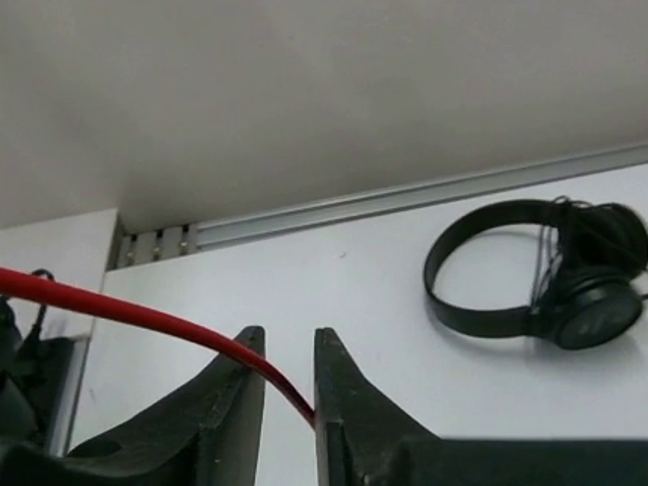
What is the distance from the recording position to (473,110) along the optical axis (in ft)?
2.12

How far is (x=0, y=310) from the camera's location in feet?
1.25

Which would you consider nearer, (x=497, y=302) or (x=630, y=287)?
(x=630, y=287)

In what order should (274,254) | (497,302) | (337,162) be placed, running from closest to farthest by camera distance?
(497,302) < (274,254) < (337,162)

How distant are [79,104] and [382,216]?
1.063ft

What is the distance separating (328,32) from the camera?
58.0 cm

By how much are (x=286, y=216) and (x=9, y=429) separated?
0.35 meters

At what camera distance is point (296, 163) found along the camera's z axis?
2.160 feet

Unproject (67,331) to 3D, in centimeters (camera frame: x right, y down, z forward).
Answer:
(-23.1, 8.0, 52.4)

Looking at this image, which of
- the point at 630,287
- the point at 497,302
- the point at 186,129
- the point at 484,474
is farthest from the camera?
the point at 186,129

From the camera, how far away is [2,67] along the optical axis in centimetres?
55.9

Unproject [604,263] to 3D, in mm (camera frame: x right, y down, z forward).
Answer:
(213, 16, 452)

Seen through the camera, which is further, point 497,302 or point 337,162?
point 337,162

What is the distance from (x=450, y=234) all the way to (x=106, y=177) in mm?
371

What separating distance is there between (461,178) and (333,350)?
57.0cm

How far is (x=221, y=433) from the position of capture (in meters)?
0.08

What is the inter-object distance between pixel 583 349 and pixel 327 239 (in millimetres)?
254

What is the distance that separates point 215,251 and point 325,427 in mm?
525

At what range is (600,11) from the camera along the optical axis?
601mm

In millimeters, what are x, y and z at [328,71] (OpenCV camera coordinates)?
(4, -172, 602)

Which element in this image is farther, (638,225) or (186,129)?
(186,129)

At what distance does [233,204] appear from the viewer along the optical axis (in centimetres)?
67.8

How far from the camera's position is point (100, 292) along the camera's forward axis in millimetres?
568
